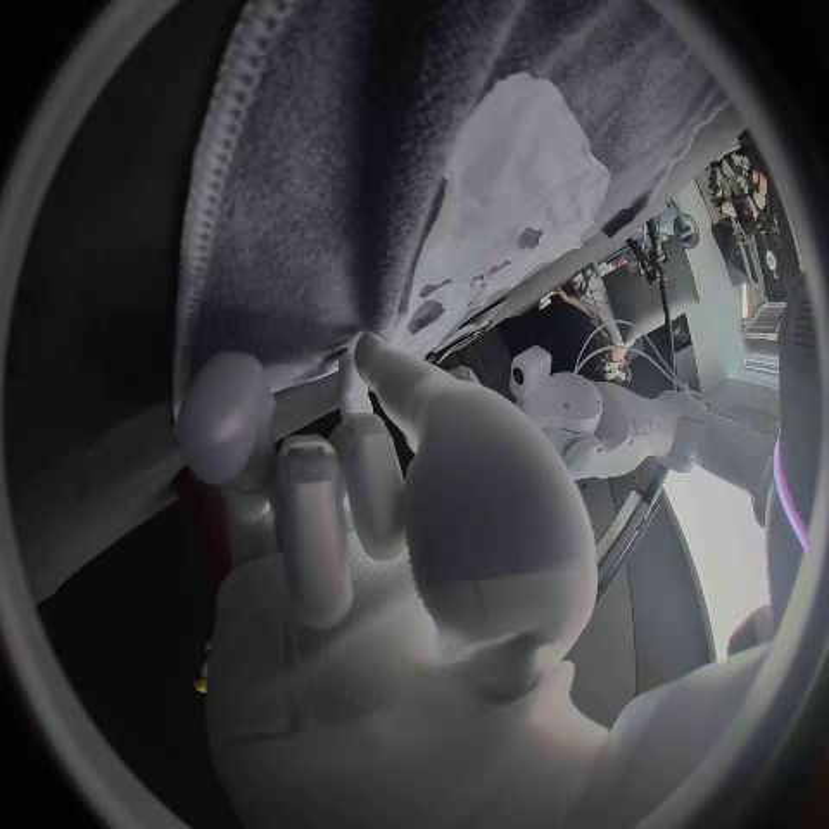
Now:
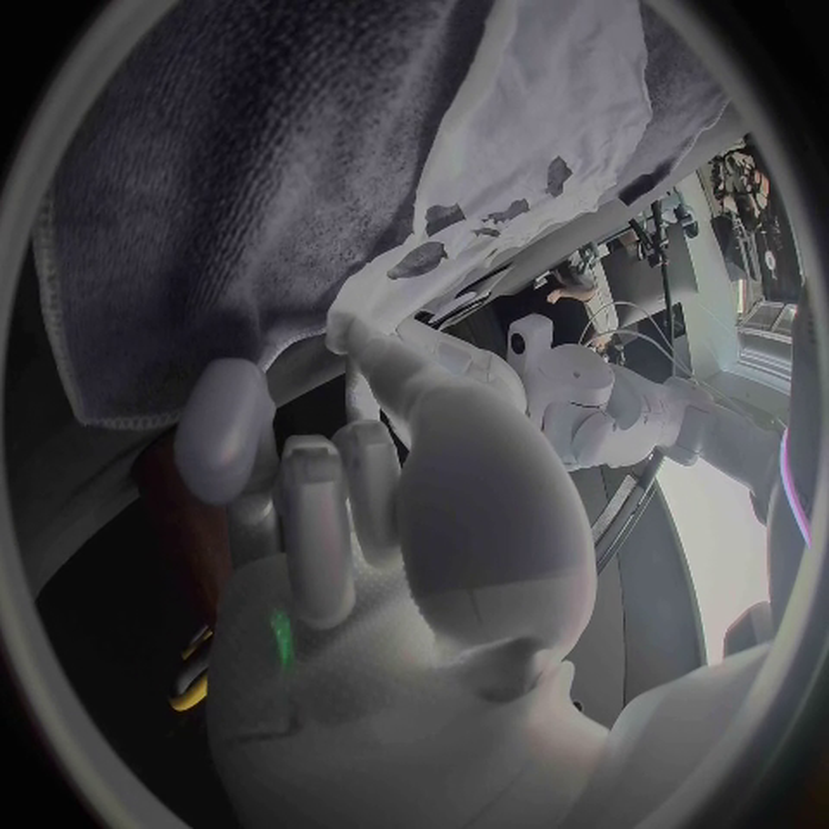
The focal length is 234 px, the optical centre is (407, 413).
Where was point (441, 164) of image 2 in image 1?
[428, 263]
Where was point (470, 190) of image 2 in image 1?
[454, 268]
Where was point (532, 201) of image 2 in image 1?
[512, 257]
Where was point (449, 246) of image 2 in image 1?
[444, 302]
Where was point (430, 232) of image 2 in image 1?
[426, 295]
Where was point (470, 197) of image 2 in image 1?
[455, 272]
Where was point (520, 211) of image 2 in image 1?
[503, 265]
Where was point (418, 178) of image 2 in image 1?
[412, 274]
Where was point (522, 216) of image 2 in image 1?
[506, 268]
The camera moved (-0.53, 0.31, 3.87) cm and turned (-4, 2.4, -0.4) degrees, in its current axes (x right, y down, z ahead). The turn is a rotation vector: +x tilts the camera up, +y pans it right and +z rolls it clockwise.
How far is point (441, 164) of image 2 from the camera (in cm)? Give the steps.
In image 1: (428, 263)
Lens distortion: too large to triangulate
Depth by eye ≈ 6.3 cm
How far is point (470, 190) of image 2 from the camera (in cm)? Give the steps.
In image 1: (454, 268)
Lens distortion: too large to triangulate
Depth by eye ≈ 8.5 cm
